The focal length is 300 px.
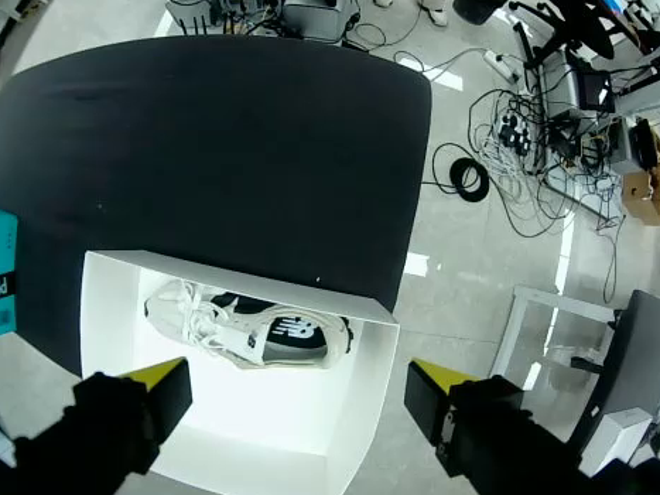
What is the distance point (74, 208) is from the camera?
40.0cm

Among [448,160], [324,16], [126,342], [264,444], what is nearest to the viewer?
[126,342]

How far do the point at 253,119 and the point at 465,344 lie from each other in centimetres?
130.6

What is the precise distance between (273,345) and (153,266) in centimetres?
18.2

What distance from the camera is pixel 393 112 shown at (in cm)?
42.9

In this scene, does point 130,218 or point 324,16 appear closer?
point 130,218

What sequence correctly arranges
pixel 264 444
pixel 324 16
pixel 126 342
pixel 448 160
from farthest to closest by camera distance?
pixel 448 160 → pixel 324 16 → pixel 264 444 → pixel 126 342

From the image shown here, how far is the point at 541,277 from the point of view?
1.27 metres

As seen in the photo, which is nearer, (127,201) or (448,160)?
(127,201)

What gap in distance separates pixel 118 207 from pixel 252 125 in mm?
266

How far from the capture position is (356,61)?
42.4 centimetres

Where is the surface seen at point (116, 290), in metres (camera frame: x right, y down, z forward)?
(-0.305, 0.060, 0.346)

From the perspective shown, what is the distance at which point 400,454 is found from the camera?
48.96 inches

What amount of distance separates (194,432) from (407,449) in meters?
1.28

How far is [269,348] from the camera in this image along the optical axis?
36.1 cm

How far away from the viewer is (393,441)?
48.80 inches

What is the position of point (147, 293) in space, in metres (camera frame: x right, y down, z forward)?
(-0.292, 0.073, 0.411)

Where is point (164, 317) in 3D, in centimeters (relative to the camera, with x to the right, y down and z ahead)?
(-22.5, 9.5, 35.5)

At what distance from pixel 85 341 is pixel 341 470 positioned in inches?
15.61

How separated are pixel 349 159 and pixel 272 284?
0.699ft

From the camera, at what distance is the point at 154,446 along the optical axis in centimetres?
6.4

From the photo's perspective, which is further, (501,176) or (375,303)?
(501,176)

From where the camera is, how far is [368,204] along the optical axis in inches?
16.91
